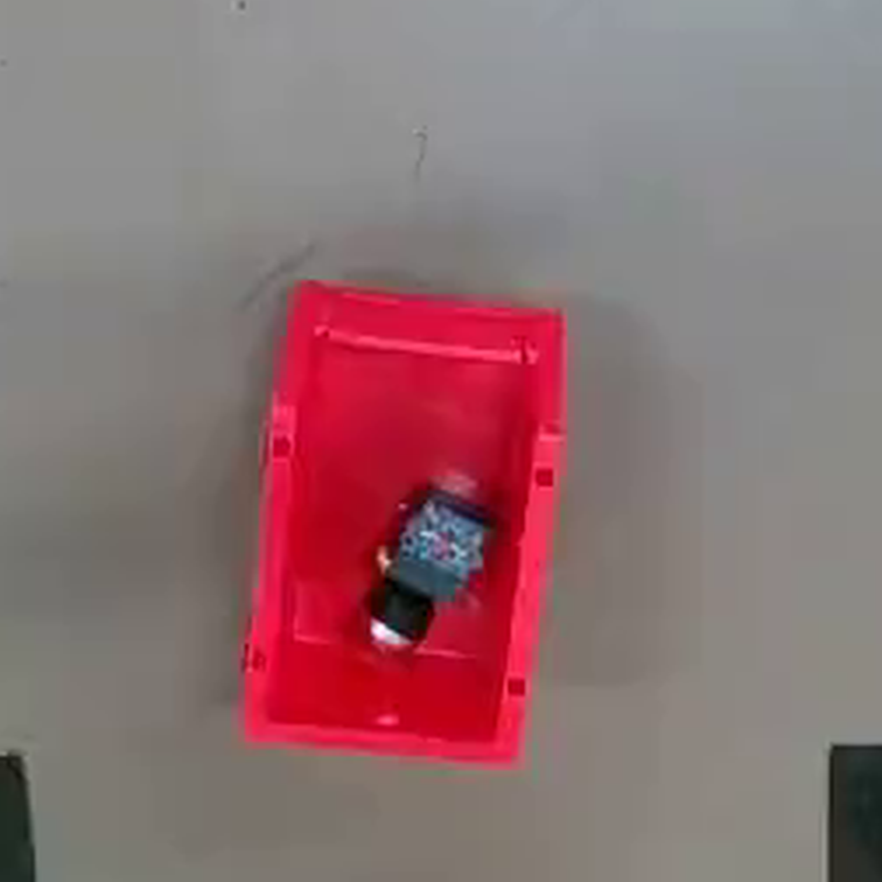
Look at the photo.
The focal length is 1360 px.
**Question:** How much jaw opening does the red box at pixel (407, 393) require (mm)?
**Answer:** 109 millimetres

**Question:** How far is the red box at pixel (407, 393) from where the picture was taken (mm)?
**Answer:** 583 millimetres

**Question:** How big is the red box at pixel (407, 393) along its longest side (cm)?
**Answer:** 17.9 centimetres

